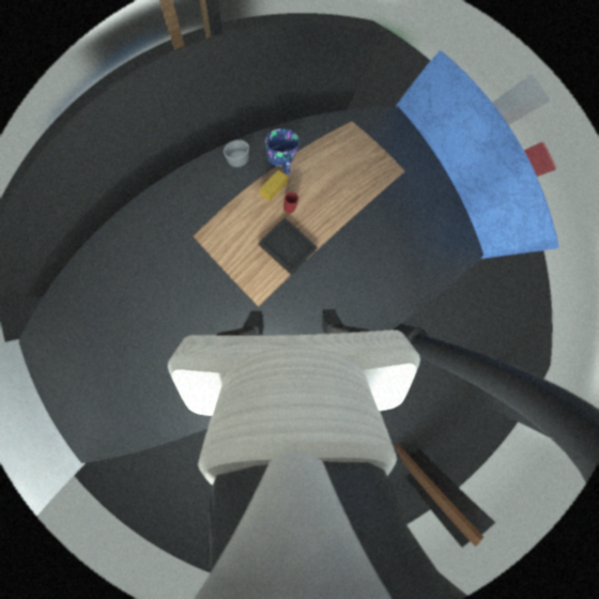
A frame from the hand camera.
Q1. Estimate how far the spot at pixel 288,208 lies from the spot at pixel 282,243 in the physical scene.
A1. 8.1 centimeters.

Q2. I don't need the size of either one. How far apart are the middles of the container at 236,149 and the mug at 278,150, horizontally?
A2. 11.0 centimeters.

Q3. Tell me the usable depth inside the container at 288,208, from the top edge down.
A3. 5.1 centimeters.

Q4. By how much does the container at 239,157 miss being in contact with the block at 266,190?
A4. 8.9 centimeters.

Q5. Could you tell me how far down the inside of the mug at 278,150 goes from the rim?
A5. 6.6 centimeters.

